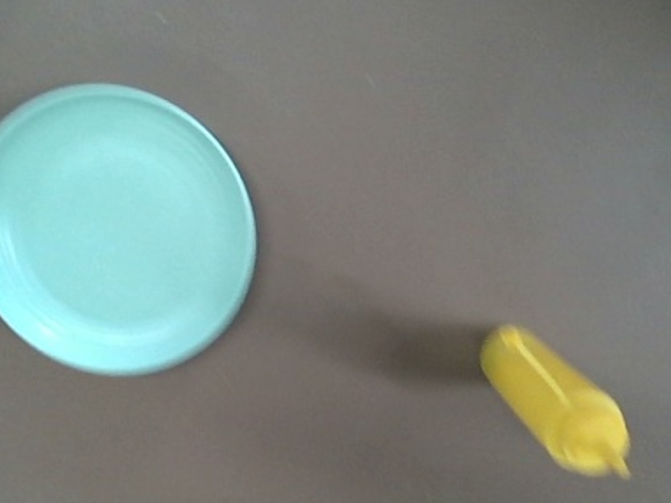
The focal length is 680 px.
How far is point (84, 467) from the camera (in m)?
0.55
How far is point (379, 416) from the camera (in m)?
0.54
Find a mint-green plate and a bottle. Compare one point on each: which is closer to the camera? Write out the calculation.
Mint-green plate: at (107, 216), depth ≈ 48.4 cm
Bottle: at (563, 409), depth ≈ 39.7 cm
Depths: 39.7 < 48.4
Closer to the camera: bottle
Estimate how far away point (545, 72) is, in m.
0.47
